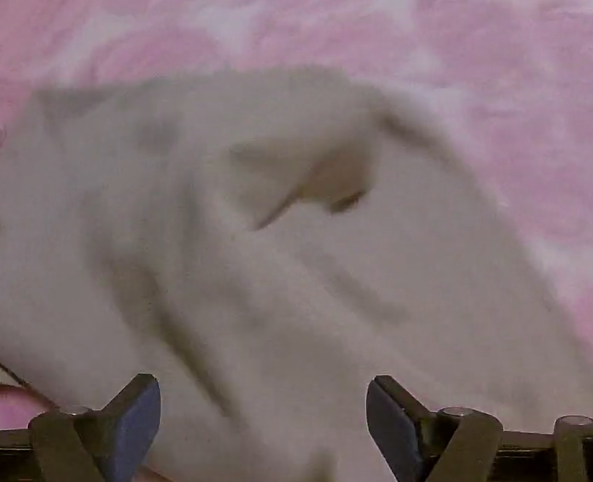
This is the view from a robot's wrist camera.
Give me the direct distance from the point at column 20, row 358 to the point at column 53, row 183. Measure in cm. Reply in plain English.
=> roughly 8.9 centimetres
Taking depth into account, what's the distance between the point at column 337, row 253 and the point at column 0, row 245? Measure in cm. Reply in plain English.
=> The distance is about 15.3 centimetres.
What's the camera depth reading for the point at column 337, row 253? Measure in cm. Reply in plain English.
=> It's 24.1 centimetres away.
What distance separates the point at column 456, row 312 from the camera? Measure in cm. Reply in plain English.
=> Somewhere near 24.6 centimetres.
